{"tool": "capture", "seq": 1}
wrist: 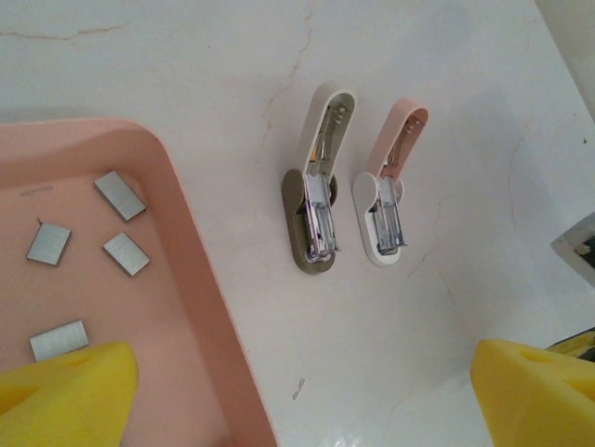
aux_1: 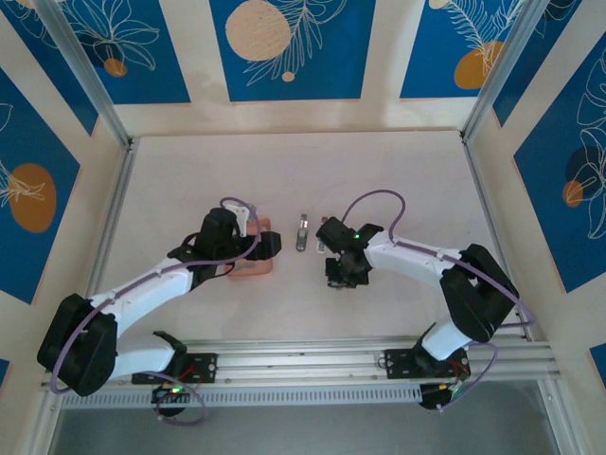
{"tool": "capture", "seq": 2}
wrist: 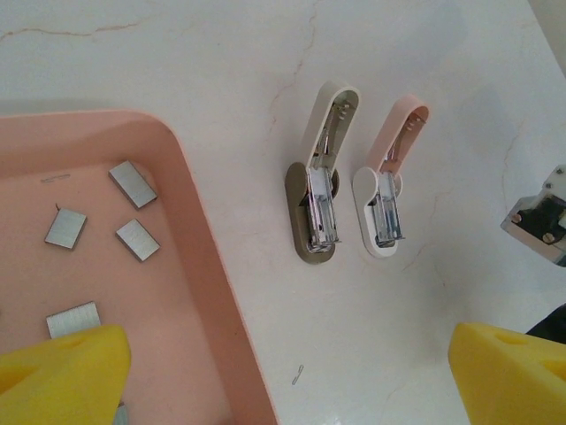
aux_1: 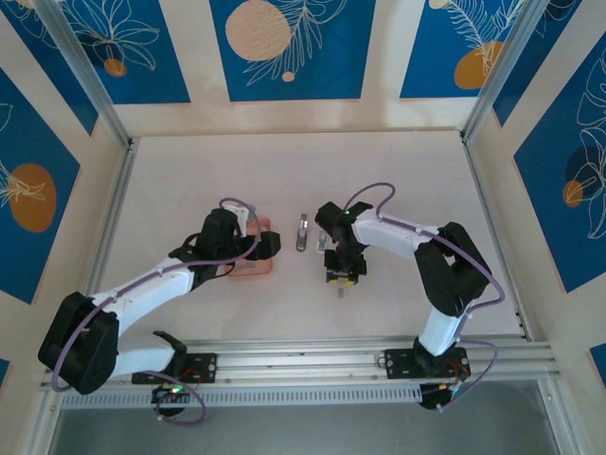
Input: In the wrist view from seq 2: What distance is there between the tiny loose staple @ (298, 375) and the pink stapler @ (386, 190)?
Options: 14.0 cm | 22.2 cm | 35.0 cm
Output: 14.0 cm
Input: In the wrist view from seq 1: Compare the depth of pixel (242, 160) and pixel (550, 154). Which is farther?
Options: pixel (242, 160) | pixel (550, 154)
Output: pixel (550, 154)
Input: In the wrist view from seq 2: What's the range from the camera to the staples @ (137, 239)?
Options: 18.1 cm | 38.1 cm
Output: 18.1 cm
